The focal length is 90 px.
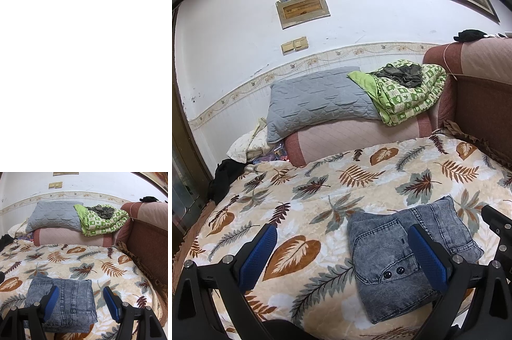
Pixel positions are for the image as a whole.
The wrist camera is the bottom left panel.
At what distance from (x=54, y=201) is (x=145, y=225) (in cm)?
93.8

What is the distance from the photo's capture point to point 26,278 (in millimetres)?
363

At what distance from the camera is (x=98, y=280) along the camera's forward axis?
0.404 meters

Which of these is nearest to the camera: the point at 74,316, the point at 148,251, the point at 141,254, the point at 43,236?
the point at 74,316

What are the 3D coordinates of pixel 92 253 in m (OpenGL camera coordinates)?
(0.062, 0.017, -0.652)

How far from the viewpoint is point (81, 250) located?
69.0 centimetres

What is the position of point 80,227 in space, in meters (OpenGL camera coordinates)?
(-0.024, 0.257, -0.725)

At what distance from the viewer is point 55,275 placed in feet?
1.365

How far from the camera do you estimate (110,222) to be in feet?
2.215

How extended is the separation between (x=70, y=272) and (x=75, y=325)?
0.288 meters

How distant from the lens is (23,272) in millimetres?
398

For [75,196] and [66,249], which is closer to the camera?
[66,249]

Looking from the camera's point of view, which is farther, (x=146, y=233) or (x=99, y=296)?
(x=146, y=233)

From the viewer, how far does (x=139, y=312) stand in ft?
0.191

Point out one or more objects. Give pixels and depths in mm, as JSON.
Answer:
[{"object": "folded denim pants", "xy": [63, 299], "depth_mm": 238}]

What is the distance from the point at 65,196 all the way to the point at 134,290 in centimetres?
112.9

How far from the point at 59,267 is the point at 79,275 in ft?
0.422
